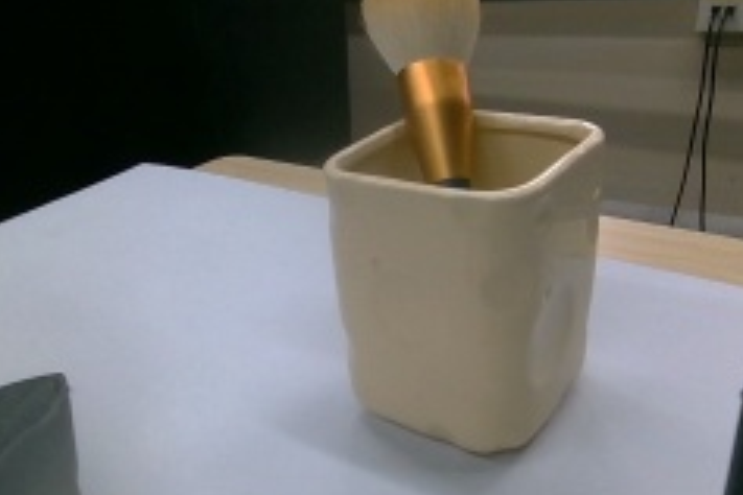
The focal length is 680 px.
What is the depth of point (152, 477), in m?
0.278
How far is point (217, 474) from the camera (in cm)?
27.5
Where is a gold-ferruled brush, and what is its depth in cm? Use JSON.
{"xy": [427, 61], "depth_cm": 25.5}
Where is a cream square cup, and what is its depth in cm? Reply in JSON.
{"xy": [459, 283], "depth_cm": 22.0}
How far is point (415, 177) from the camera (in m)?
0.279
